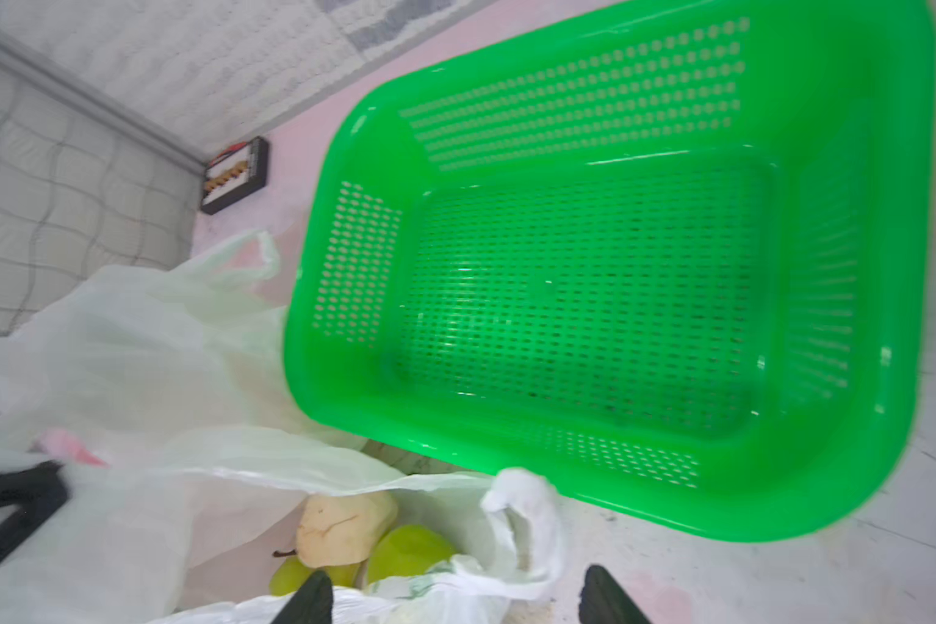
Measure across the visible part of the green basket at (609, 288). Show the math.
Real size ≈ 37.1 cm
Edges: (305, 242), (924, 275)
Apparent size = sqrt((924 - 305)^2 + (275 - 242)^2) = 620 px
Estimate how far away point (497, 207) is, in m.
0.372
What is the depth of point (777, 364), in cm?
24.2
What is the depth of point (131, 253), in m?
0.644
